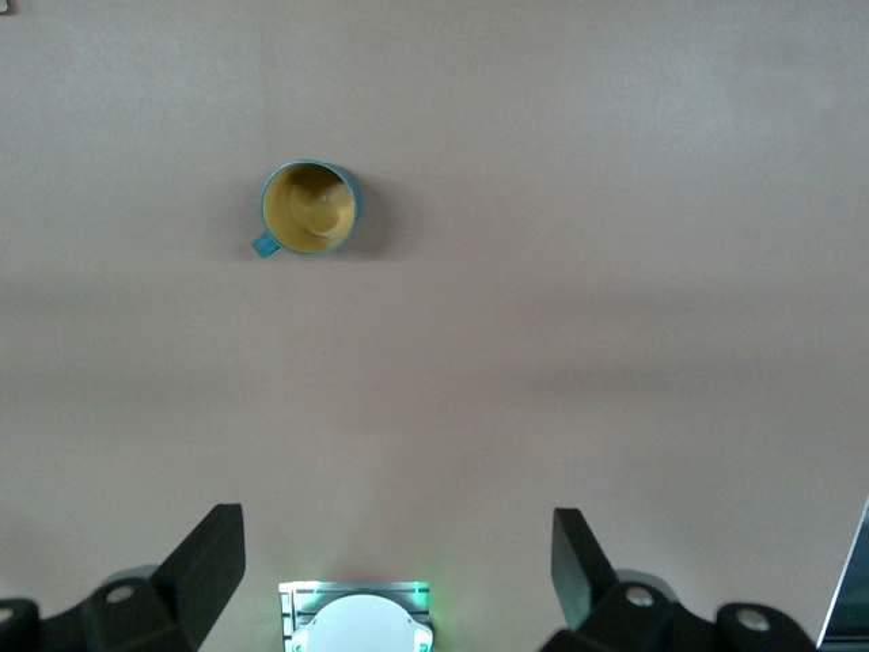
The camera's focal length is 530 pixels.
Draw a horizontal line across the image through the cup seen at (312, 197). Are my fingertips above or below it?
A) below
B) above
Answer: A
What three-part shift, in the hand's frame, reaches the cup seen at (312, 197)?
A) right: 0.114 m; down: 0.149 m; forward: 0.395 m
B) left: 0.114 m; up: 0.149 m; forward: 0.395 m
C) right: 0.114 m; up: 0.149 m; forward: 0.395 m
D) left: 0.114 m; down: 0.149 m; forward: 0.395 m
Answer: B
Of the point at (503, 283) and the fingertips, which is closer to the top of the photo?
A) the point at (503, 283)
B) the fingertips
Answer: A
